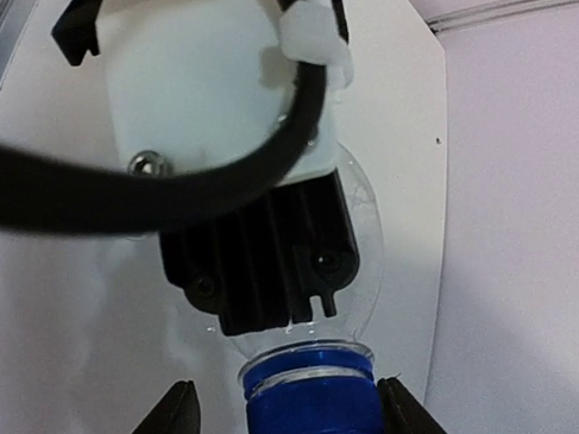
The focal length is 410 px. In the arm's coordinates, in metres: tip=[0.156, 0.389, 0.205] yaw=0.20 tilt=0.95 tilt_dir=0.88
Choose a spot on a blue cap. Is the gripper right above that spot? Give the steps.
Blue cap: pixel (315, 408)
Going straight down, the gripper lands at: (59, 303)
Gap right in the image ≈ -0.014 m (measured in the arm's xy plane; from this camera angle, the point appears right of the landing spot)
Gap up in the image ≈ 0.009 m (measured in the arm's xy plane; from this camera angle, the point appears below the landing spot)
Image right, in the arm's axes = (cos(yaw), sin(yaw)) = (cos(0.20), sin(0.20)) = (0.980, 0.199)
Image up, in the arm's axes = (-sin(yaw), cos(yaw)) = (-0.199, 0.980)
Move = gap right × image right + gap up × image up = -0.014 × (0.980, 0.199) + 0.009 × (-0.199, 0.980) = (-0.016, 0.006) m
New position = tip + move = (0.156, 0.389) + (-0.016, 0.006) = (0.140, 0.395) m
Distance to move = √((-0.016)² + 0.006²) = 0.017 m
Lined up (within 0.02 m)? 0.017 < 0.02, so yes
